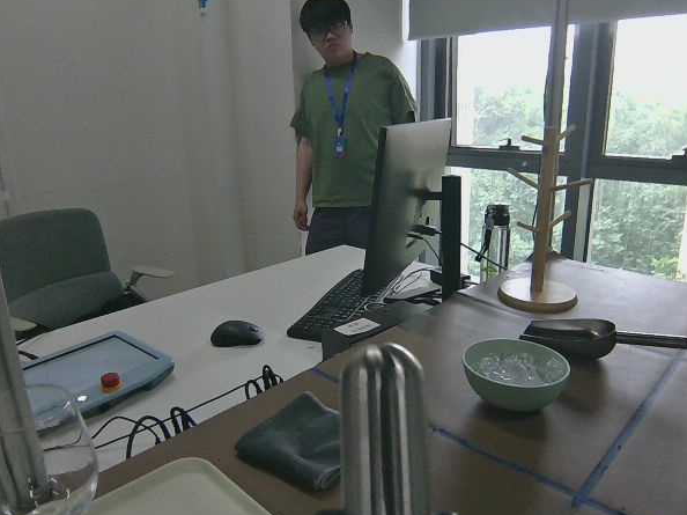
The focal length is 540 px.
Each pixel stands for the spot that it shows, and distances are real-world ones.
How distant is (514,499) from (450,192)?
73.0 centimetres

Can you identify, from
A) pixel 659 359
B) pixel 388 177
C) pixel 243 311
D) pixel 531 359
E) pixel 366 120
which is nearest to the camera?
pixel 531 359

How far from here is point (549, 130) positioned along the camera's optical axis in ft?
3.380

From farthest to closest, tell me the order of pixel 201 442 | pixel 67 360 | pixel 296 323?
pixel 296 323, pixel 67 360, pixel 201 442

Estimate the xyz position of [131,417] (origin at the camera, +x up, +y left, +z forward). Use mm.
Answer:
(-259, 344, 879)

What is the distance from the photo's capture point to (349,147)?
2212 mm

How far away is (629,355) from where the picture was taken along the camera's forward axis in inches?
33.01

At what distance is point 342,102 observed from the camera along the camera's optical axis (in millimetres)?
2215

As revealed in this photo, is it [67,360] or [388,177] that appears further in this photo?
[67,360]

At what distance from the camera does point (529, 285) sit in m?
1.134

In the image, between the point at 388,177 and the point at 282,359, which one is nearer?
the point at 388,177

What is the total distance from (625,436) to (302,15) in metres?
2.002

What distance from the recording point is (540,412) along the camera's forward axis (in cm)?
69.2

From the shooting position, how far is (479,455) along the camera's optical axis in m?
0.614

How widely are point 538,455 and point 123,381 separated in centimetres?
69.2

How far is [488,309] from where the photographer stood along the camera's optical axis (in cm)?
103.5

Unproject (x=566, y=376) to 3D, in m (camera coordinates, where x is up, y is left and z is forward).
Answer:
(-0.149, -0.279, 0.672)

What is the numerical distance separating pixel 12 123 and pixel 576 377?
7.375ft

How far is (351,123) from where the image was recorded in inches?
86.69

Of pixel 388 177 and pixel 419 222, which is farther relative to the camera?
pixel 419 222

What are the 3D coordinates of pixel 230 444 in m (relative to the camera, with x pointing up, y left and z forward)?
(-0.222, 0.134, 0.641)

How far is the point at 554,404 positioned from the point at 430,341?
236 mm

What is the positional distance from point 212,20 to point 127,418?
2.082m
